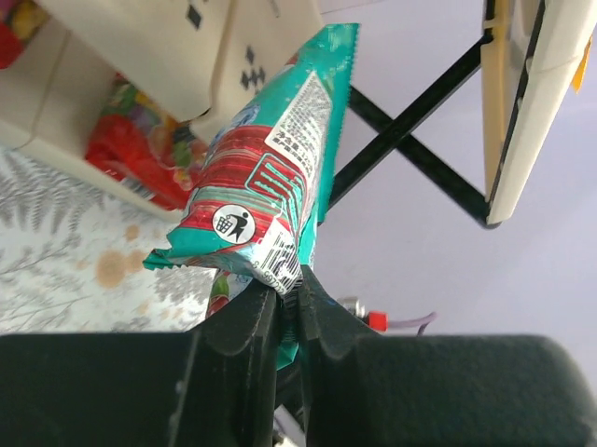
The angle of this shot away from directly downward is 68 deg.
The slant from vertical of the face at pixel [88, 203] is 90 deg.
